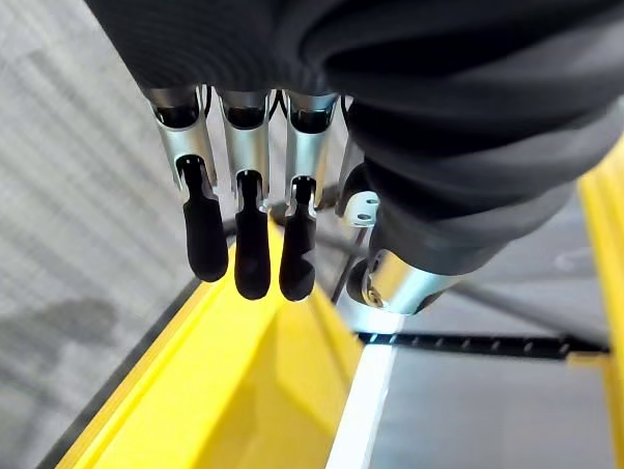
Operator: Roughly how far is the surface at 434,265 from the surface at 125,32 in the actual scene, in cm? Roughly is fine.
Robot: Around 10 centimeters
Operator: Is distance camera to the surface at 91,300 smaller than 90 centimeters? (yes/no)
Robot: Yes
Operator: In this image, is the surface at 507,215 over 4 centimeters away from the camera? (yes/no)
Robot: Yes
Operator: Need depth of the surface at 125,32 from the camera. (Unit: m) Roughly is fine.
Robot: Around 0.07 meters
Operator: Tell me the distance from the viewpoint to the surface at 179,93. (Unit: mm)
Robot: Around 95 millimeters
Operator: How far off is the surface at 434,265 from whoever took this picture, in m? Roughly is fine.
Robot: Around 0.10 meters
